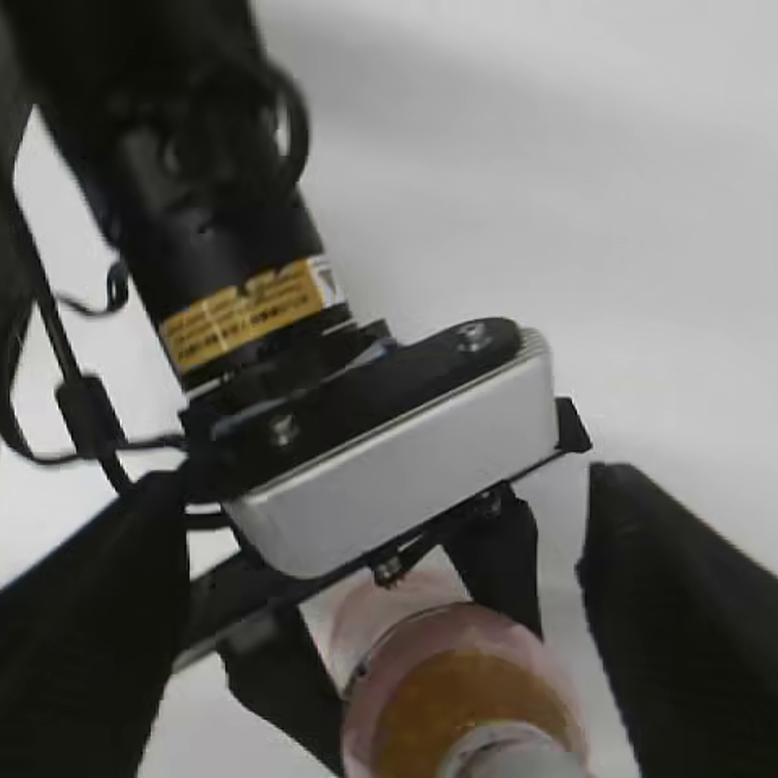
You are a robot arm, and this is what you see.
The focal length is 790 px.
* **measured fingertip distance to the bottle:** 7.9 cm.
